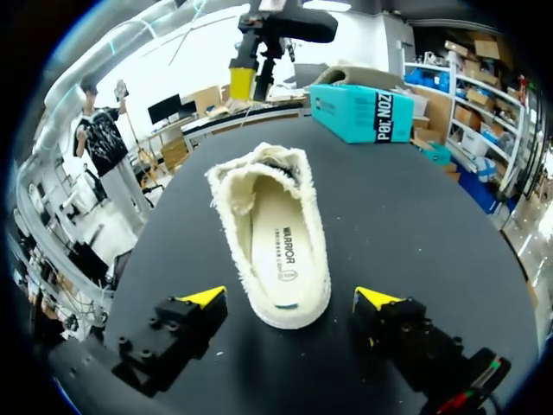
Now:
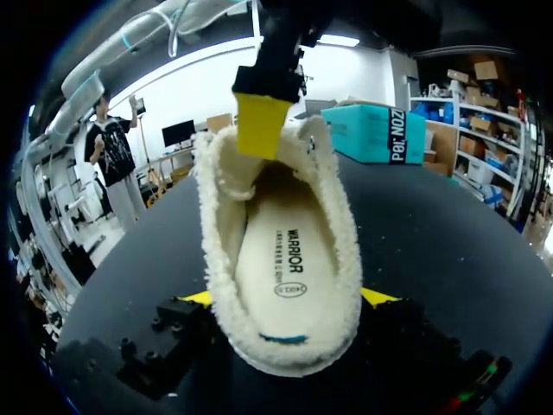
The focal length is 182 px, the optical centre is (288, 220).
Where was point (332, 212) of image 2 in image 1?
[311, 229]
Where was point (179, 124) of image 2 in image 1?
[164, 101]
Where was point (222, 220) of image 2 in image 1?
[239, 234]
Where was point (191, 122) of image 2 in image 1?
[176, 96]
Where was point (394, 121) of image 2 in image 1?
[381, 104]
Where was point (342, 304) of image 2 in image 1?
[314, 287]
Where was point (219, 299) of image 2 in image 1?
[250, 290]
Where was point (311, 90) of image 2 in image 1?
[299, 56]
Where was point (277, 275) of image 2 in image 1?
[279, 266]
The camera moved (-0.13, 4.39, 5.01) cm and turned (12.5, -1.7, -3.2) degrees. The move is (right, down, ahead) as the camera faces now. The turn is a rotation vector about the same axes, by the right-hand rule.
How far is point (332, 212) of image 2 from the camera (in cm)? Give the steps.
Match in image 1: (311, 229)
Lens distortion: small
With the camera's turn undone = (311, 229) rotated by (-12.5, 1.7, 3.2) degrees = (316, 272)
Shift in y = 272 - 212 = 60 px
Pixels from centre = 272 - 220 = 52 px
Depth = (focal length * move down - pixels from centre * move ahead) / shift = (182 * 4.39 - 52 * 5.01) / 60 = (798.98 - 260.52) / 60 = 538.46 / 60 = 9.0 cm
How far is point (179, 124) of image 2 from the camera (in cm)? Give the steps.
Match in image 1: (164, 101)
Lens distortion: too large to triangulate
Estimated depth ≈ 249.5 cm
